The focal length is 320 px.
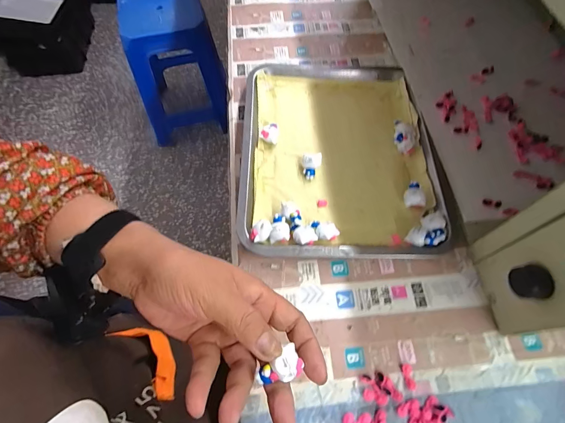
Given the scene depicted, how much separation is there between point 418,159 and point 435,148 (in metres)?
0.033

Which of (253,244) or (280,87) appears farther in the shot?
(280,87)

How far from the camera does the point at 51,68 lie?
5.099ft

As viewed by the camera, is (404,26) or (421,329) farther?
(404,26)

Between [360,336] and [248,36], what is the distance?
531 millimetres

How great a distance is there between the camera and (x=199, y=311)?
0.729ft

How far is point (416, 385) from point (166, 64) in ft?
5.171

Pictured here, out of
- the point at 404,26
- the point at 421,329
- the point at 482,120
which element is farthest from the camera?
the point at 404,26

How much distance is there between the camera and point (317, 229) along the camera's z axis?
0.376m

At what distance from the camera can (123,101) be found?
1.490m

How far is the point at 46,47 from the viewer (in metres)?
1.476

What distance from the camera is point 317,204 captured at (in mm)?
411

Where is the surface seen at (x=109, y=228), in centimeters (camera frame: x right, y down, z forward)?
(-14.0, 1.4, 25.8)

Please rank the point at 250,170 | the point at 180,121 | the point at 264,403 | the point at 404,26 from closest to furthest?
the point at 264,403 < the point at 250,170 < the point at 404,26 < the point at 180,121

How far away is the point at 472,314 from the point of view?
35.2cm

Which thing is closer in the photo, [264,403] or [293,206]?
[264,403]

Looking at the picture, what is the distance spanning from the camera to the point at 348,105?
19.12 inches

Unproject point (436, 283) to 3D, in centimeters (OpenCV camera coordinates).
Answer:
(17.8, 8.3, 36.7)

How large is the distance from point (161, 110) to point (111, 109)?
42.1cm

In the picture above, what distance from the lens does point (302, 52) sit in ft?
1.792

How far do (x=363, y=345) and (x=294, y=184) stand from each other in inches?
8.32

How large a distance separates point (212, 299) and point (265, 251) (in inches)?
5.62

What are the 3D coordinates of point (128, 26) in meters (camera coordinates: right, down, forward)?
(-0.506, -0.611, 1.049)
